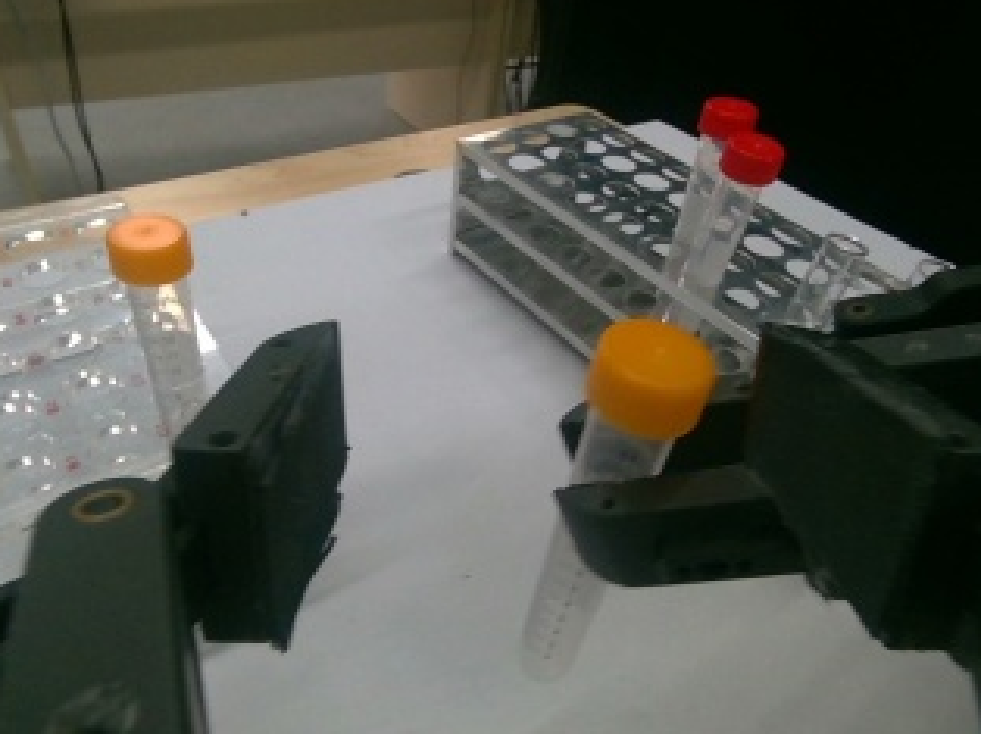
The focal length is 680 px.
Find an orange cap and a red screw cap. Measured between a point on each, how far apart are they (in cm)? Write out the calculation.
Orange cap: at (654, 367), depth ≈ 11.5 cm
Red screw cap: at (751, 154), depth ≈ 23.9 cm
Offset in the image plane ≈ 10.0 cm
Depth offset = 23.9 - 11.5 = 12.4 cm
Total distance = √(offset in the image plane² + depth offset²) = √(10.0² + 12.4²) = 15.9 cm
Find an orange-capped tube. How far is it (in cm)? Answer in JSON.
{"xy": [148, 245], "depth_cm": 17.8}
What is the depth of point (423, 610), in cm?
23.8
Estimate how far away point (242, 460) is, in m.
0.072
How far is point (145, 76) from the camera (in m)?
1.377
